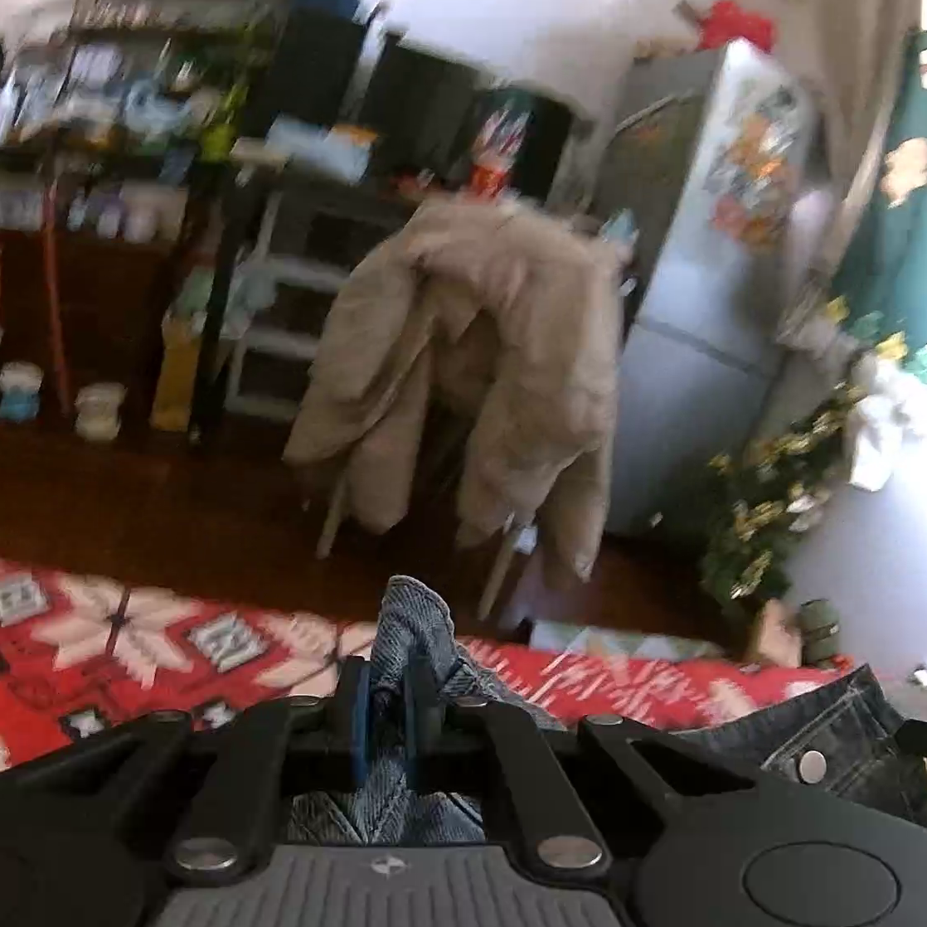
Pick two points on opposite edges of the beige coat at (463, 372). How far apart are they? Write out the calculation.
Physical size ~ 48.7 cm
Edges: (321, 341), (614, 406)
Size in the image = sqrt((614 - 321)**2 + (406 - 341)**2) = 300 px
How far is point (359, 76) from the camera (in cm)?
136.4
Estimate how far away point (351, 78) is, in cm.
115.8
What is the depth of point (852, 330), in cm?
104.8
